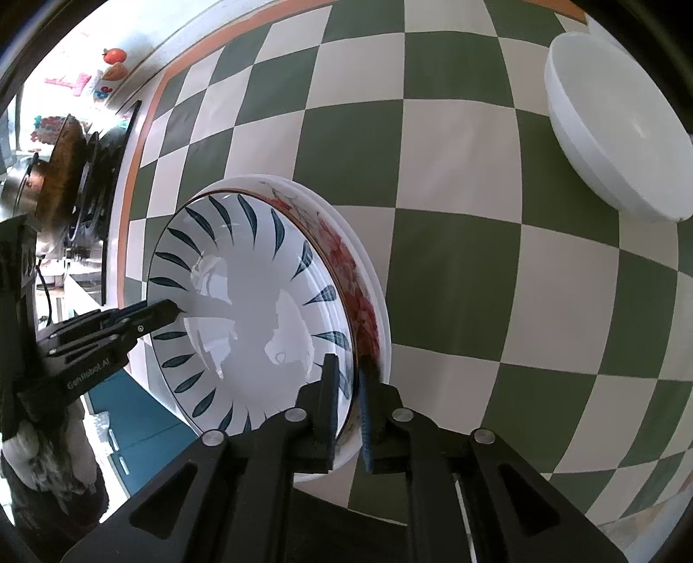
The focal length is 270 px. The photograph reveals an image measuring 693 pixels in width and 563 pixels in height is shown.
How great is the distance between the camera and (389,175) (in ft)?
0.48

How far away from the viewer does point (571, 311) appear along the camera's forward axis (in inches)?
4.47

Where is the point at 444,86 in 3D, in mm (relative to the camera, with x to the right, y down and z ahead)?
(64, -135, 127)

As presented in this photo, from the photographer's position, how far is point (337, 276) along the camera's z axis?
0.370ft

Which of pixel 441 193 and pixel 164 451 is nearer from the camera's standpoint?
pixel 441 193

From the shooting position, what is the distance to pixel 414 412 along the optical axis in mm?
77

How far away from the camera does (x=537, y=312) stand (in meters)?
0.12

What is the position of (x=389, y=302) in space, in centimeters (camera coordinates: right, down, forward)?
(2.5, 0.4, 15.4)

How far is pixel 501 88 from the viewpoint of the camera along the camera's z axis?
11.3 cm

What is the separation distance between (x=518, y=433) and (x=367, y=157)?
0.20 metres

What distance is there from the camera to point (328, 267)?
0.11 meters

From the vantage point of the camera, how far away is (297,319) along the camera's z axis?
15.3 cm

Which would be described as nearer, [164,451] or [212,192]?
[212,192]

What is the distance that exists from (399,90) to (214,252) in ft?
0.55

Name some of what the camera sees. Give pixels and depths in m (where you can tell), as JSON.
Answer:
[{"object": "white plates", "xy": [368, 269], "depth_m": 0.115}, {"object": "pan", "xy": [61, 165]}]

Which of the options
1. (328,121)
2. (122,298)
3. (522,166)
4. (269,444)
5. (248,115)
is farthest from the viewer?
(122,298)

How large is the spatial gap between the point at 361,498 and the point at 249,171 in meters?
0.28

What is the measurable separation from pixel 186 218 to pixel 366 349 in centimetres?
14.2
